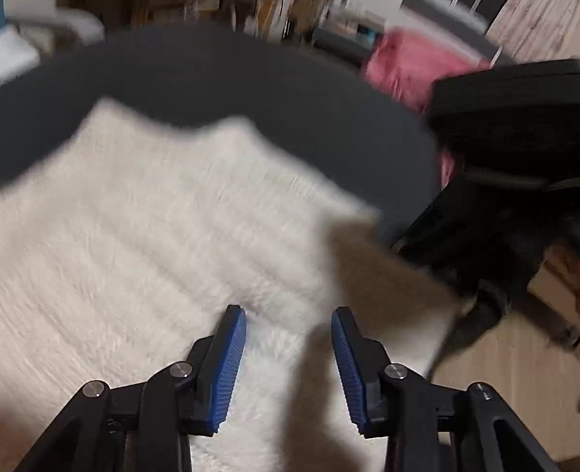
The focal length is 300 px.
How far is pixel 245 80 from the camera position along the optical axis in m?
0.319

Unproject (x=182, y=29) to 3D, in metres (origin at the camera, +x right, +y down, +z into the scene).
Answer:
(-0.182, -0.352, 0.395)

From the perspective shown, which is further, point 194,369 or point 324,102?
point 324,102

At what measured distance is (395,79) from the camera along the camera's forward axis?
71.7 cm

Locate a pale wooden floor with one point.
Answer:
(512, 381)

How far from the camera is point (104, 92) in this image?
0.777 feet

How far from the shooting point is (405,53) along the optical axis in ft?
2.863

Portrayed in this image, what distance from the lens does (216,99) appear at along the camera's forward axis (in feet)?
0.907

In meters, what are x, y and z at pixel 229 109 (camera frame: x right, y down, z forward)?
(-0.060, -0.123, 0.270)

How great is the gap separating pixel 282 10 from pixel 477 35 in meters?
1.731

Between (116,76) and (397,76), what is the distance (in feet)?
2.403

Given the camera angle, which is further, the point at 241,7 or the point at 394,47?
the point at 241,7

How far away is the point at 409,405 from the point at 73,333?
0.439ft

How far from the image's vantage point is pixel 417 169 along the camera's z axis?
0.311 metres

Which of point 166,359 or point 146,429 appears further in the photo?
point 166,359

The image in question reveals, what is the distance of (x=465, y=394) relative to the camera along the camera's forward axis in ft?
0.225

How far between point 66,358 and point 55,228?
0.074 m

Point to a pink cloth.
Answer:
[410, 66]

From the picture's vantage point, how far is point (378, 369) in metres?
0.080
